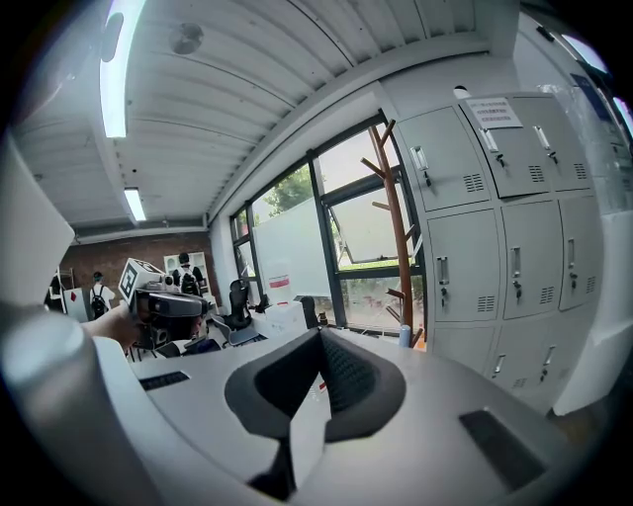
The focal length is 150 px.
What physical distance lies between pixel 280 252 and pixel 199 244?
289.8 centimetres

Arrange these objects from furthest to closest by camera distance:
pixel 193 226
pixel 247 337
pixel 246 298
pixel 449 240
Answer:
1. pixel 193 226
2. pixel 246 298
3. pixel 247 337
4. pixel 449 240

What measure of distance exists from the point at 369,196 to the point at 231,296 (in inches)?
92.93

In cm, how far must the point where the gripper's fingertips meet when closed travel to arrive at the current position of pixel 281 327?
152.3

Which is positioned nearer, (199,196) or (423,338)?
(423,338)

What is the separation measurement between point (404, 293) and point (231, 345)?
2.016 metres

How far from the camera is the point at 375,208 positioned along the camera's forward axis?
1.420 m

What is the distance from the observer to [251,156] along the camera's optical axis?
5.974 ft

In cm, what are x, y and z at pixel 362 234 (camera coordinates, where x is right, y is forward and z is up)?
(47.0, 155.0, 21.8)

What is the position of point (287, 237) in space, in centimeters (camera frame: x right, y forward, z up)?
(-45.7, 216.2, 25.7)

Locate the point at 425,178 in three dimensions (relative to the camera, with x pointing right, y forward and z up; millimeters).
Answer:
(418, 472, 300)

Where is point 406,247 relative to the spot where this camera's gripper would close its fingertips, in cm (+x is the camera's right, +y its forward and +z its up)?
(28.0, 32.1, 7.7)

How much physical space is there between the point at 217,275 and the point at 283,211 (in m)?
2.940

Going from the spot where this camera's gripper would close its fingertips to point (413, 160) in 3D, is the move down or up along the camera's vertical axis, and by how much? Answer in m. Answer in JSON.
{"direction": "up", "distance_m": 0.444}

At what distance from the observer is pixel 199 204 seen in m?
2.862

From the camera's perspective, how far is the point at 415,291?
50.22 inches

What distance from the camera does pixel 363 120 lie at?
1259 millimetres

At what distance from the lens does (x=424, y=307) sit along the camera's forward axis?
3.711ft

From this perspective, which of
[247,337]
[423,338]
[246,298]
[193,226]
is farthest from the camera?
[193,226]

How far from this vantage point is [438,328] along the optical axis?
498 mm

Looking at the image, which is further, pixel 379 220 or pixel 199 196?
pixel 199 196

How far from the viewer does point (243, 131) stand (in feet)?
4.736

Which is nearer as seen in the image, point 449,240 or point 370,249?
point 449,240

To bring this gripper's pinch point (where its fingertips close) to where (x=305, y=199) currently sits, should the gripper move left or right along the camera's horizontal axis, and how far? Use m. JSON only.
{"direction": "left", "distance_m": 0.174}

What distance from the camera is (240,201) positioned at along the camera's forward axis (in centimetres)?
269.5

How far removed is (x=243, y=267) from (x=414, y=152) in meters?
3.635

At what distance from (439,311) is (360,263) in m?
1.135
